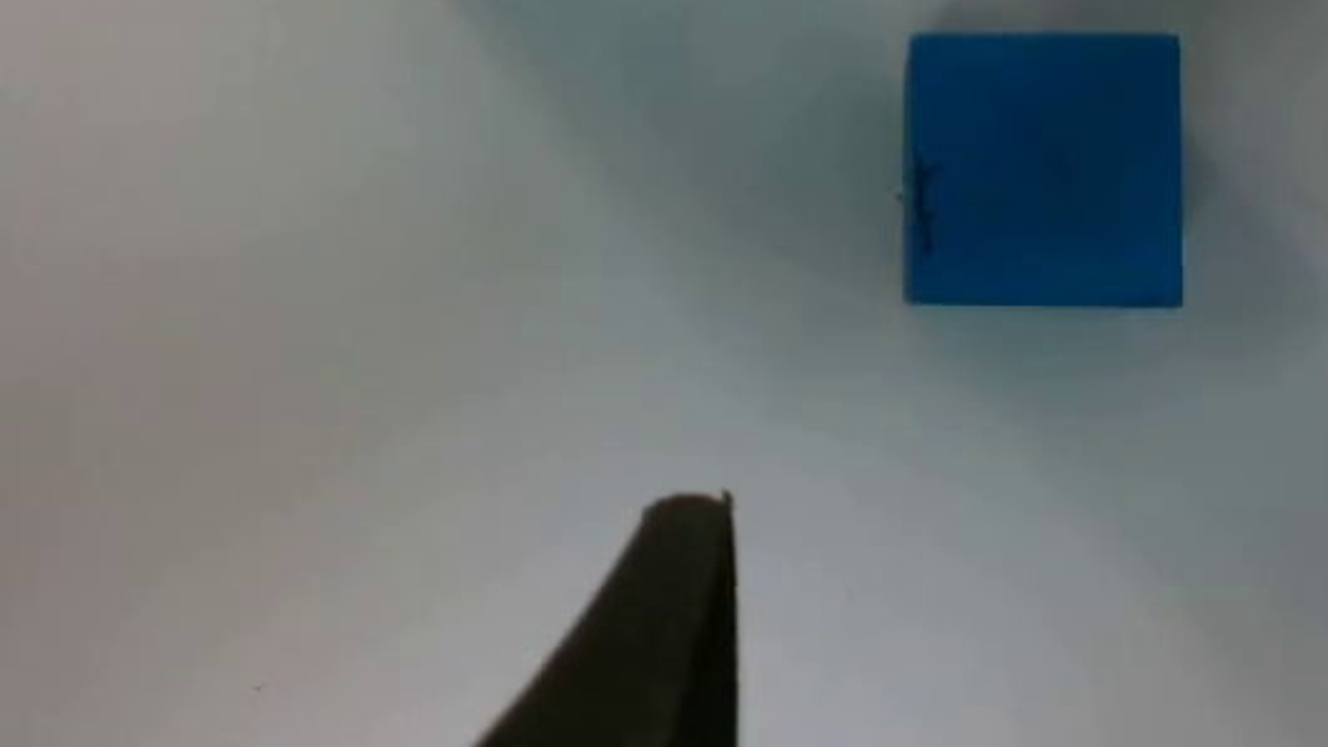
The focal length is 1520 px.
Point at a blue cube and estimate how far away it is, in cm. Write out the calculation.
Position in the image: (1043, 139)
Endpoints: (905, 171), (1181, 171)
Apparent size = 1181 - 905 = 276 px
Physical size ≈ 4.9 cm
Depth = focal length · physical size / apparent size = 1520 · 4.9 / 276 = 27.0 cm
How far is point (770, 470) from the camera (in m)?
0.319
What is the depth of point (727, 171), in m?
0.325
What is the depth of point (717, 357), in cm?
32.2
